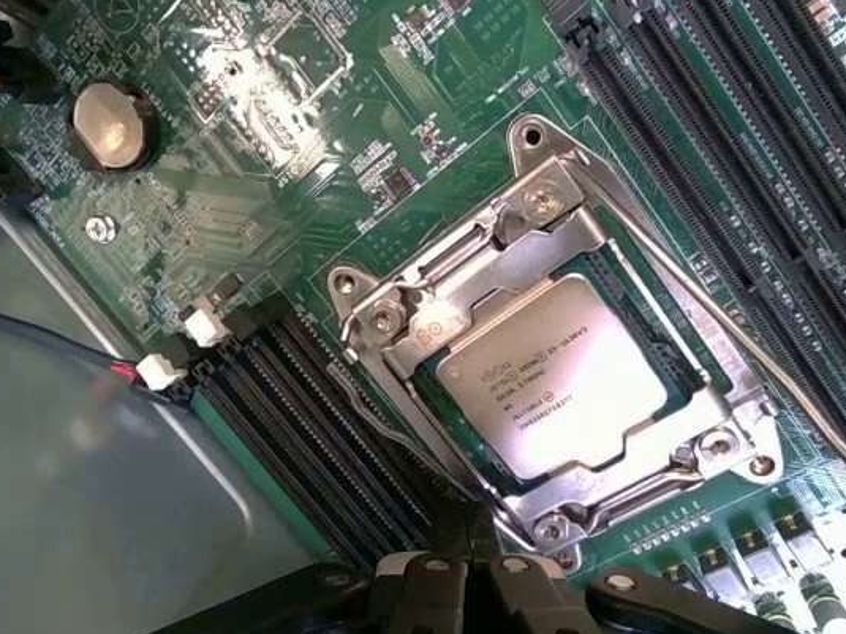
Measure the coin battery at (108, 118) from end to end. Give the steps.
Real size ≈ 2.0 cm
Opposite edges: (108, 83), (108, 166)
Size in the image = 166 − 83 = 83 px
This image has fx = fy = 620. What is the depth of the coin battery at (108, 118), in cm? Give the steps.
Distance from the camera = focal length × real size ÷ size in the image = 620 × 2.0 ÷ 83 = 14.9 cm
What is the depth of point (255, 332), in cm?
14.8
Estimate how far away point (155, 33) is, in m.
0.148
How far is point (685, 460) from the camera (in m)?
0.150
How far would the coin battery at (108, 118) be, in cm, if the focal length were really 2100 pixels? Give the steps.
Distance from the camera = focal length × real size ÷ size in the image = 2100 × 2.0 ÷ 83 = 50.6 cm
